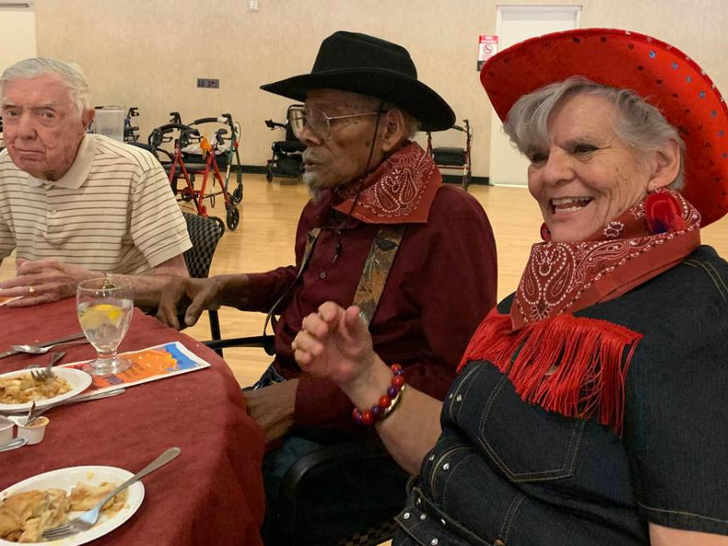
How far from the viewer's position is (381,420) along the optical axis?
149 centimetres

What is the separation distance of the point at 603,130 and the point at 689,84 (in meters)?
0.15

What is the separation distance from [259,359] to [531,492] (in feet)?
10.4

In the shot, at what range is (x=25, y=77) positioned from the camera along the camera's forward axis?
239 centimetres

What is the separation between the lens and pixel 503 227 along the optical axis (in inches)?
323

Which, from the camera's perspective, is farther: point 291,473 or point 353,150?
point 353,150

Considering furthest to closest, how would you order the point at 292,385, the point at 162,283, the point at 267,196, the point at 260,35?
the point at 260,35 > the point at 267,196 > the point at 162,283 > the point at 292,385

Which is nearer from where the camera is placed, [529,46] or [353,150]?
[529,46]

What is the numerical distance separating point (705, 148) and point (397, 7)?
11612 millimetres

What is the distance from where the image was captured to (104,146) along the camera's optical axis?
2.57 m

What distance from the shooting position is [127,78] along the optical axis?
13.3m

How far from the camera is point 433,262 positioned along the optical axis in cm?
182

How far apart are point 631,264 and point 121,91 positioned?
1367 cm

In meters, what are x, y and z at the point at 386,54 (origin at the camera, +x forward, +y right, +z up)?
(2.04, 0.07, 0.63)

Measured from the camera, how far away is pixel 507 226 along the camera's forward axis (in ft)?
27.1

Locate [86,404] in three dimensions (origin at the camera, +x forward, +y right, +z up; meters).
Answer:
(1.29, -0.50, -0.24)

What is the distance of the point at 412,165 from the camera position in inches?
77.7

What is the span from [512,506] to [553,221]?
20.0 inches

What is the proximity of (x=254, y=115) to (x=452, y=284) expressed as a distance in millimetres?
11851

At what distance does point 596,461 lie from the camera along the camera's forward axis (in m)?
0.99

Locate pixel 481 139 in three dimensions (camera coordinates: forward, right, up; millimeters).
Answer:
(12182, 2033, 2323)

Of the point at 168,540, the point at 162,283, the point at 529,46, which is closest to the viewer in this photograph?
the point at 168,540
